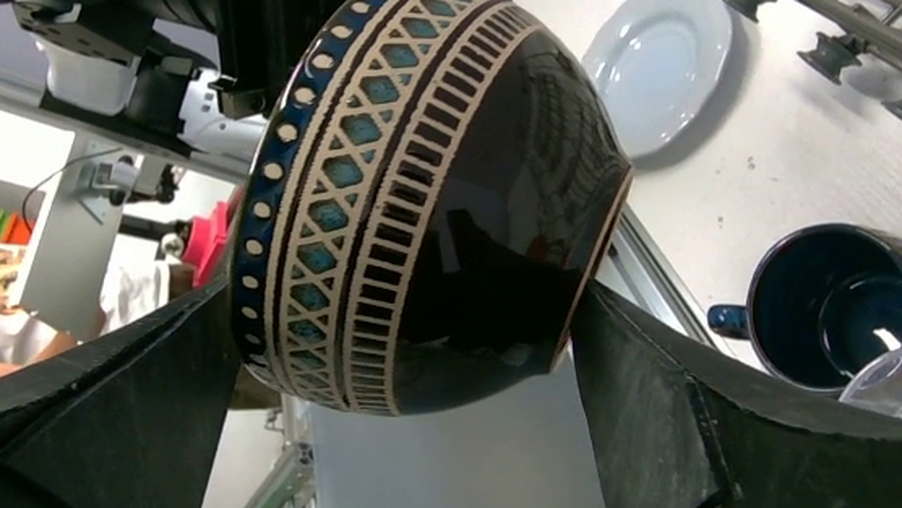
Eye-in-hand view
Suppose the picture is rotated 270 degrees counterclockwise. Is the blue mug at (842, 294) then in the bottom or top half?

bottom

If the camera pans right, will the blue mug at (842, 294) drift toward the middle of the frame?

yes

